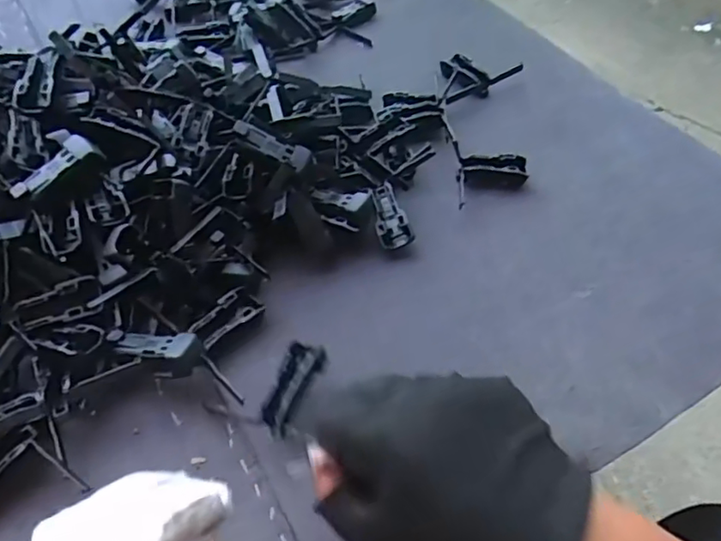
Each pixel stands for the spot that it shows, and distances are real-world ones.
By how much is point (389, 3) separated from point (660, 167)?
0.988 feet

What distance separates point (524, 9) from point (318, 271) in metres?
1.400

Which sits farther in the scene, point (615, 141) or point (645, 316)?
point (615, 141)

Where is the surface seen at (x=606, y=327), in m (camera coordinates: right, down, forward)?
(0.144, 0.033, 0.356)

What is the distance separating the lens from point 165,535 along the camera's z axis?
7.53 inches

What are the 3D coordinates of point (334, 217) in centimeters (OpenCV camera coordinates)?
(-1.6, -3.3, 37.9)

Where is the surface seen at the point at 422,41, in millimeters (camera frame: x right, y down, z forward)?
(55, -204, 542)

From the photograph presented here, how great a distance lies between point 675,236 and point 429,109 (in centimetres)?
19.3

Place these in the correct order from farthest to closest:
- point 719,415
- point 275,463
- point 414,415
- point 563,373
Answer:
point 719,415
point 563,373
point 275,463
point 414,415

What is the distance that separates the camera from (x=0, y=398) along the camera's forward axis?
31.4 centimetres

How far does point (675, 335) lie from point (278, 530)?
9.71 inches

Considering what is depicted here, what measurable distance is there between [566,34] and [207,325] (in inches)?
56.27

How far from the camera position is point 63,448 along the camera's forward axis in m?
0.302

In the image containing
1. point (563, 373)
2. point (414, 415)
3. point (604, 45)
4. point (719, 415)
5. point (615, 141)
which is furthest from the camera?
point (604, 45)

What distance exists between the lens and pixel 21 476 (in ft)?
0.918

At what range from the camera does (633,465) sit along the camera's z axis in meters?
0.844

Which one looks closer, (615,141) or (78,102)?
(78,102)

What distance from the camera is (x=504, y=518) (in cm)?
21.4

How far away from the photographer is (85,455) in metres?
0.302

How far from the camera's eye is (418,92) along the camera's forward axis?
476 mm

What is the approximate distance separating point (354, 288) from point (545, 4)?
1435 mm

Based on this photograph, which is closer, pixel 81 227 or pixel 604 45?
pixel 81 227

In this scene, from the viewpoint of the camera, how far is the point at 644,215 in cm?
41.0
